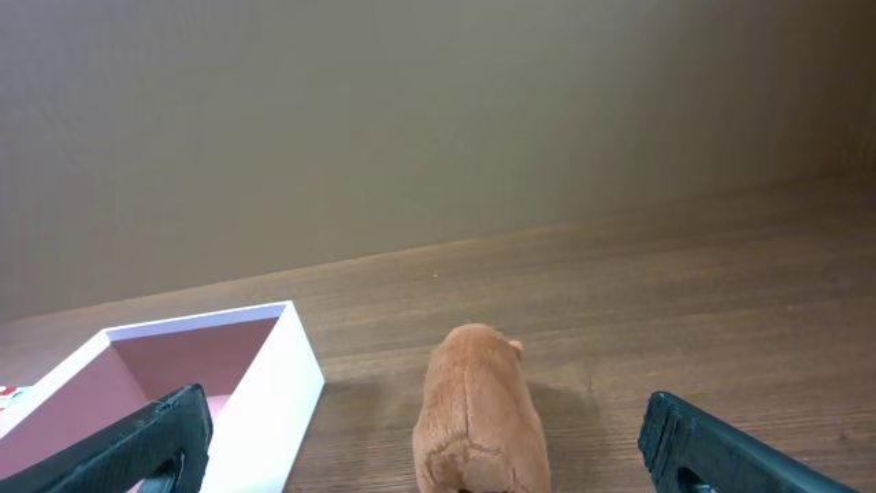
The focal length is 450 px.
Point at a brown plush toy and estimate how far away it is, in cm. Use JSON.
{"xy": [479, 436], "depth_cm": 24.3}
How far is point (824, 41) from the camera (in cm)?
50.5
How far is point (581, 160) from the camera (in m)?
0.58
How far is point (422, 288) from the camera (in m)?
0.53
